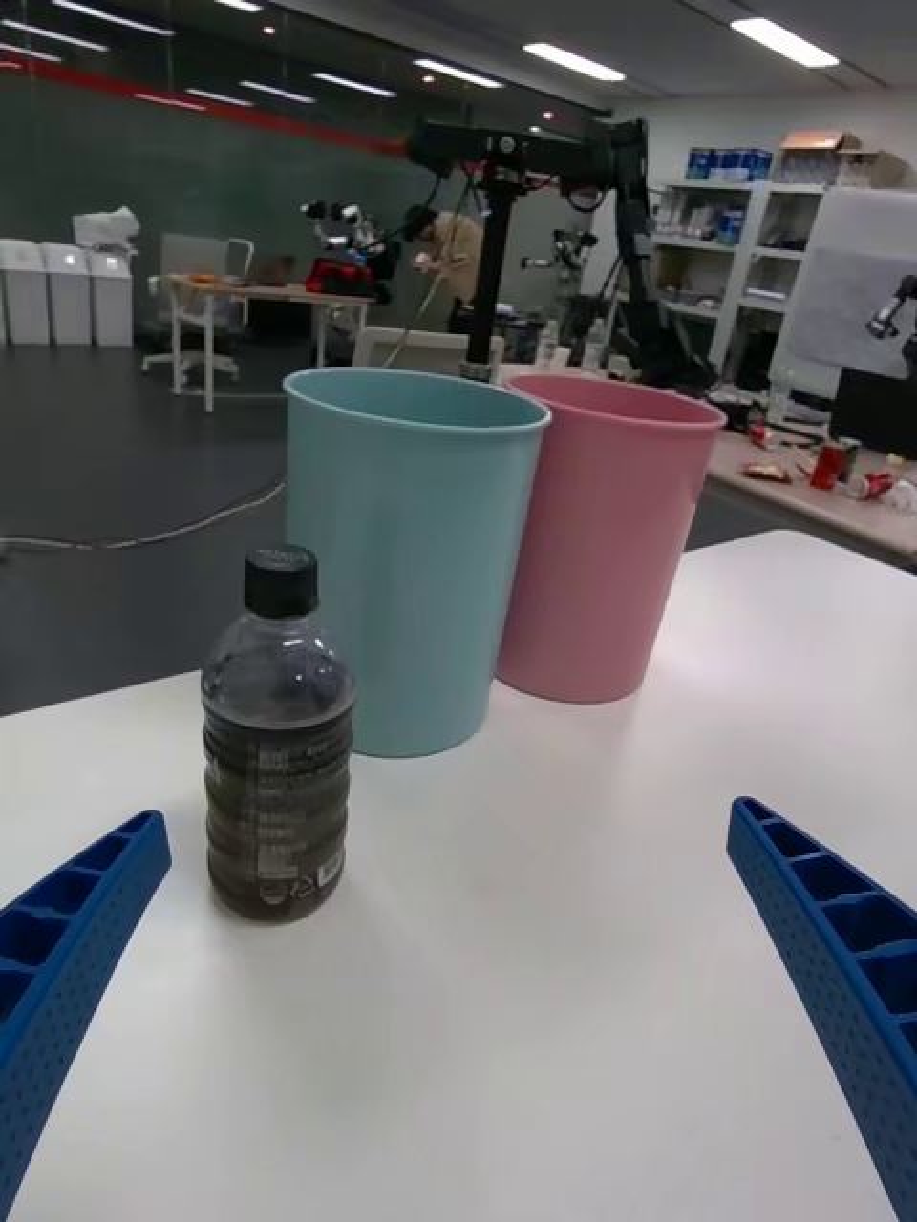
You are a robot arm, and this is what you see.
the bottle range from camera: 320 millimetres
the blue bin range from camera: 425 millimetres
the bottle physical width: 65 millimetres
distance between the bottle seen at (277,764) and the blue bin seen at (402,556): 150 millimetres
